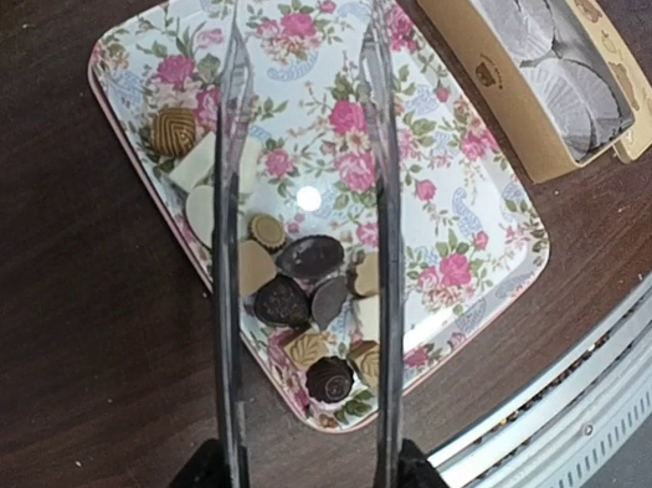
**Question:** If a robot asked for the leftmost of the lid near (650, 124) and the chocolate near (330, 376) picked the lid near (650, 124), did it make a mistake?
**Answer:** yes

**Question:** If this photo were printed and then turned round through a full circle, which side would the floral tray near (473, 230) be on, right or left?
**Answer:** right

**Question:** Is the floral tray near (473, 230) closer to the image's left edge than to its right edge?
**Answer:** no

**Question:** To move the view from the lid near (650, 124) over to the chocolate near (330, 376), should the frame pan right or left?
**Answer:** left

